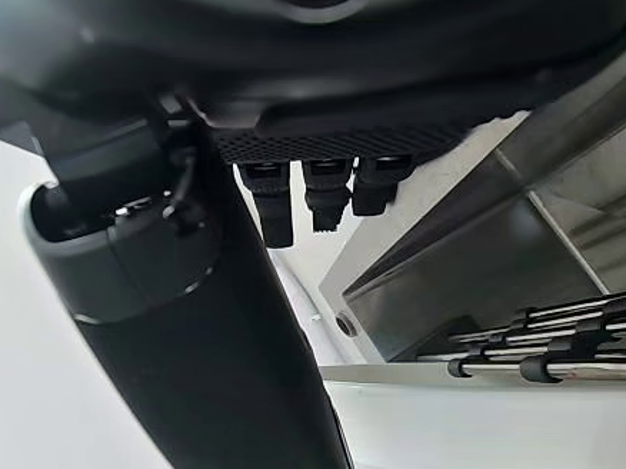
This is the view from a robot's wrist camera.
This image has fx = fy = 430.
| the point at column 269, row 425 distance from viewpoint (inches) | 3.1 |
| the point at column 430, row 398 depth (from camera) (inches) | 5.5 |
| the point at column 160, row 341 camera range (inches) | 2.6 |
| true distance the point at column 395, row 166 to the point at column 269, row 425 (inches) | 3.8 |
| the point at column 426, row 130-to-point at column 395, row 166 depth gap (inches) | 3.0 |
| camera depth of the point at column 13, row 345 (inches) | 17.4 |
